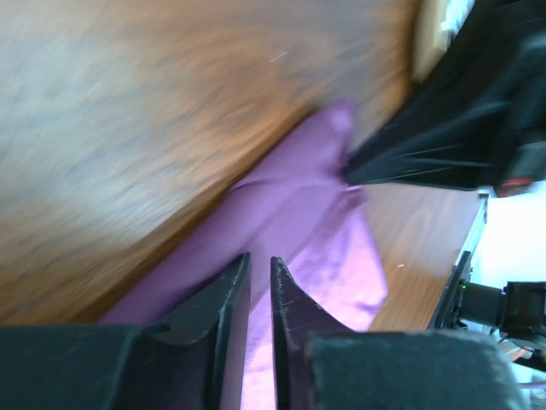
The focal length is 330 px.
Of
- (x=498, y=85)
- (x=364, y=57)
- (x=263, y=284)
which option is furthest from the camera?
(x=364, y=57)

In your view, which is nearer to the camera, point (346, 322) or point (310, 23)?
point (310, 23)

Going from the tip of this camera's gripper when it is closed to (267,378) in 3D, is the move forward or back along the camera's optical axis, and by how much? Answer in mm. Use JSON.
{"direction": "forward", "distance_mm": 29}

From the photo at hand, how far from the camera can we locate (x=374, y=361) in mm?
32

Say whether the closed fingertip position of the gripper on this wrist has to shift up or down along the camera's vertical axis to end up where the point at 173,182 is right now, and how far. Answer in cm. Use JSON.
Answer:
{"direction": "up", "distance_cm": 3.4}

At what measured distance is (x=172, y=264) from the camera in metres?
0.125

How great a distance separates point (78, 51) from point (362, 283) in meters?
0.217

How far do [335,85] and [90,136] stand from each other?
0.501 feet

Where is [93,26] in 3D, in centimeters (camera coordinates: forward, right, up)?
(9.9, -5.6, 5.4)

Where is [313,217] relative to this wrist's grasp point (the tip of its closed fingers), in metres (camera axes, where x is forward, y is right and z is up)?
(0.047, 0.029, 0.019)

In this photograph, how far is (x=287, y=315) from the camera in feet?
0.268

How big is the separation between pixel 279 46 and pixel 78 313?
0.469 feet

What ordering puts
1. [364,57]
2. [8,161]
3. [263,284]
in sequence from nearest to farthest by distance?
[8,161], [263,284], [364,57]

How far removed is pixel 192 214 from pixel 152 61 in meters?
0.058

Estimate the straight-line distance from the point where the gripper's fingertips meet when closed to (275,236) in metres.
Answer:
0.025

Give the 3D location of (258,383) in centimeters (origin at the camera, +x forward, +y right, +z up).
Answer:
(17.3, -1.0, -9.2)

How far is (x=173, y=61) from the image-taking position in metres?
0.120

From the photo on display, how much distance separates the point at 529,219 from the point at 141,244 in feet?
2.747

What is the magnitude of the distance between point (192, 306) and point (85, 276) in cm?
4.2

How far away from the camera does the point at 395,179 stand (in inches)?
8.08

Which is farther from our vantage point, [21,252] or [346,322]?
[346,322]

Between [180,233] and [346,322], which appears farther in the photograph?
[346,322]

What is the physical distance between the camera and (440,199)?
450mm

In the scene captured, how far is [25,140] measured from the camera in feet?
0.291

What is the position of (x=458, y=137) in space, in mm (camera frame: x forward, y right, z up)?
(172, 94, 36)

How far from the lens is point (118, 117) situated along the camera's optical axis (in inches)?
4.23

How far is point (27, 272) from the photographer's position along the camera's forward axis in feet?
0.303
